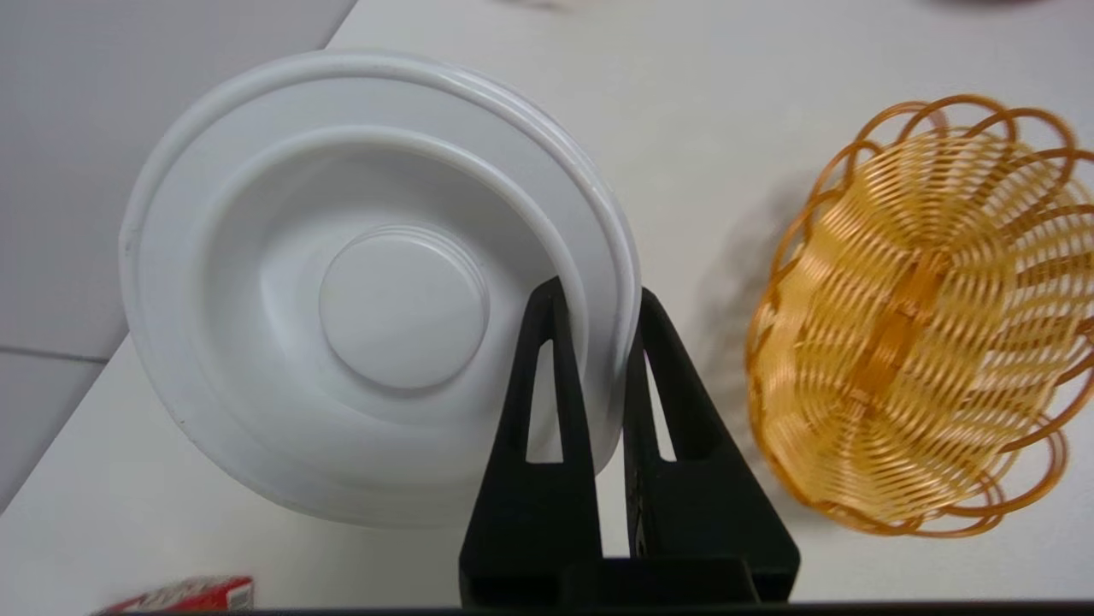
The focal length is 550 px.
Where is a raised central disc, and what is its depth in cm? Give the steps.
Location: (375, 290)
Edges: (402, 224), (402, 393)
Span in the image = 393 − 224 = 169 px
Real span ≈ 5.6 cm
Depth = focal length × real span / span in the image = 550 × 5.6 / 169 = 18.2 cm
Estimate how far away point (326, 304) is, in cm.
17.9
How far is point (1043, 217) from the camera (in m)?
0.218
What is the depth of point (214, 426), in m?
0.176
